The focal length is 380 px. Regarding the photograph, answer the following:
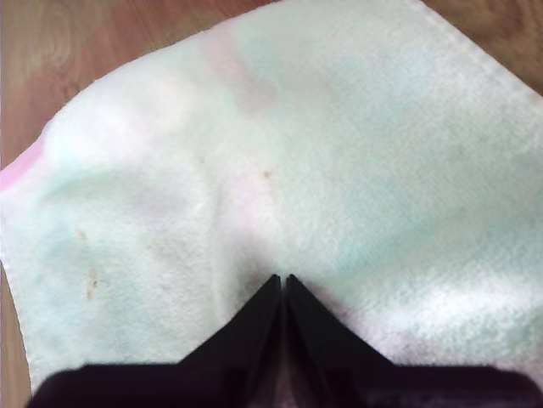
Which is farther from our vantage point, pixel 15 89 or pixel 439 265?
pixel 15 89

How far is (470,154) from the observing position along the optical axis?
11.5 centimetres

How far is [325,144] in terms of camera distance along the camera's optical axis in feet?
0.457

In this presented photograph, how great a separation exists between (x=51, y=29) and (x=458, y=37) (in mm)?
290

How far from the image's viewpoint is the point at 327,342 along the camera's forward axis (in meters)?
0.086

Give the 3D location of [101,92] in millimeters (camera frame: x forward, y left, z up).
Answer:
(211, 96, 62)

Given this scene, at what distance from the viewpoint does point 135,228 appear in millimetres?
173

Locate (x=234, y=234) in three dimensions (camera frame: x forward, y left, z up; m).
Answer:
(0.145, 0.016, -0.011)

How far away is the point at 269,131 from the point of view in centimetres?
15.2

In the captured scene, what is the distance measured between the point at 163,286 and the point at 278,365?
0.064 metres

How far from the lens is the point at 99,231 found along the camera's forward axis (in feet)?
0.602

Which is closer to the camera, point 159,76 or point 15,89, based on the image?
point 159,76

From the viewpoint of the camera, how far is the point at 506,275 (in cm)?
10.0

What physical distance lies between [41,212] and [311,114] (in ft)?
0.546

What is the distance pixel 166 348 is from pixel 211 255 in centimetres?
4.0

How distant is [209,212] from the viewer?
0.510 feet

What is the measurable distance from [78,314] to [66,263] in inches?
1.13

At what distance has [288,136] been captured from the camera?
14.7 centimetres

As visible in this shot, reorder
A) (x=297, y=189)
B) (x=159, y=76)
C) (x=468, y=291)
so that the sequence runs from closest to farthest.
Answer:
(x=468, y=291) → (x=297, y=189) → (x=159, y=76)

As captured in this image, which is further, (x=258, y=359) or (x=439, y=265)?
(x=439, y=265)

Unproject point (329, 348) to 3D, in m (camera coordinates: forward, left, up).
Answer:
(0.083, -0.011, -0.031)

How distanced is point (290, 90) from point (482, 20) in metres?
0.069

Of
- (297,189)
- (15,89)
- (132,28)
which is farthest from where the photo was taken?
(15,89)
